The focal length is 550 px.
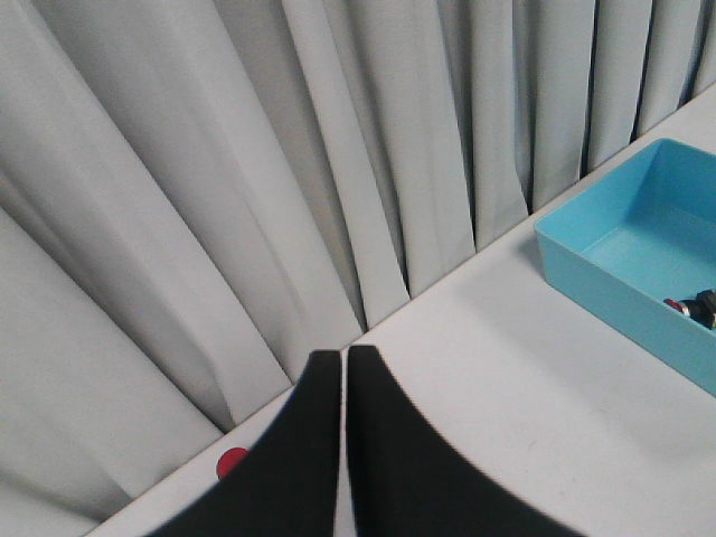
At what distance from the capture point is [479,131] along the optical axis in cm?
67.6

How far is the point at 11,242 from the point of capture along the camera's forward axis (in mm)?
425

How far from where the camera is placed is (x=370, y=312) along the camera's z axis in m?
0.73

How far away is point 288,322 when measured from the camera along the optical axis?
0.66 metres

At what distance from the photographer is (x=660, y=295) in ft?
2.21

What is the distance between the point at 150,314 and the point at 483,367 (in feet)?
1.27

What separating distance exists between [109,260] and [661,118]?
86.6 cm

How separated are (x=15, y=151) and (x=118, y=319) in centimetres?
19.7

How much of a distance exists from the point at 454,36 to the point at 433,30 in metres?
0.08

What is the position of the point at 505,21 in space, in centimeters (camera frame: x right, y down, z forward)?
(15.6, -23.6, 58.8)

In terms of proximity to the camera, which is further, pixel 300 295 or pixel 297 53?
pixel 300 295

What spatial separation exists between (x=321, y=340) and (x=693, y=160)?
1.729 feet

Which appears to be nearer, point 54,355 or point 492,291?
point 54,355

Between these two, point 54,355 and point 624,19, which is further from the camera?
point 624,19

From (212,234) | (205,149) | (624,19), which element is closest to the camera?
(205,149)

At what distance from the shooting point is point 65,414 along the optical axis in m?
0.53

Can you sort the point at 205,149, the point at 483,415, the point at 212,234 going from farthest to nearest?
the point at 483,415, the point at 212,234, the point at 205,149

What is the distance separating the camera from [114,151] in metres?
0.43

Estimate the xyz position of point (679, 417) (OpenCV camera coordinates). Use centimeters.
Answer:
(32.9, 17.9, 56.8)

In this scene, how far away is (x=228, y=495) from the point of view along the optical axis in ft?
0.22

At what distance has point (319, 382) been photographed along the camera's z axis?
0.10m

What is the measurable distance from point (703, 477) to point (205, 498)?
60.3cm

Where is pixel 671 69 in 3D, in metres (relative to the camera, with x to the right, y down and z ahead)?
(0.481, -0.267, 0.851)
